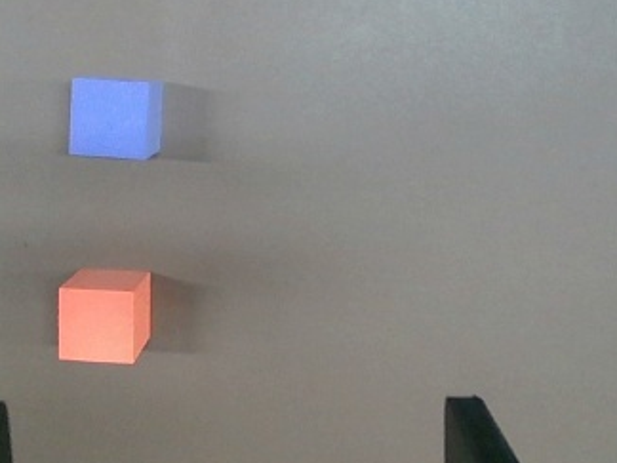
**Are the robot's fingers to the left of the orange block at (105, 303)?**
no

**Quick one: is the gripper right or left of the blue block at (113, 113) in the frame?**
right

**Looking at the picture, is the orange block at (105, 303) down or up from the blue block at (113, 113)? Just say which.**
down

